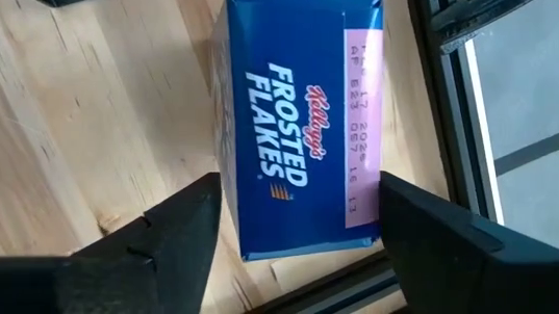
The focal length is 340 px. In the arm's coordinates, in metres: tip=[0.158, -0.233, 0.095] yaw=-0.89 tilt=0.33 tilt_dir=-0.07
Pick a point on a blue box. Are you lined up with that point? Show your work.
Blue box: at (299, 168)
Spot straight below the gripper: (300, 184)
Error right in the picture ≈ -0.006 m
Error up in the picture ≈ 0.010 m
Picture right, in the arm's axes = (cos(yaw), sin(yaw)) = (cos(-0.89), sin(-0.89)) = (0.629, -0.777)
Picture up, in the arm's axes = (-sin(yaw), cos(yaw)) = (0.777, 0.629)
Move = error right × picture right + error up × picture up = -0.006 × (0.629, -0.777) + 0.010 × (0.777, 0.629) = (0.004, 0.011) m
New position = tip + move = (0.158, -0.233) + (0.004, 0.011) = (0.162, -0.222) m
Length of the move = √(0.004² + 0.011²) = 0.012 m
Lined up (within 0.02 m)? 0.012 < 0.02, so yes
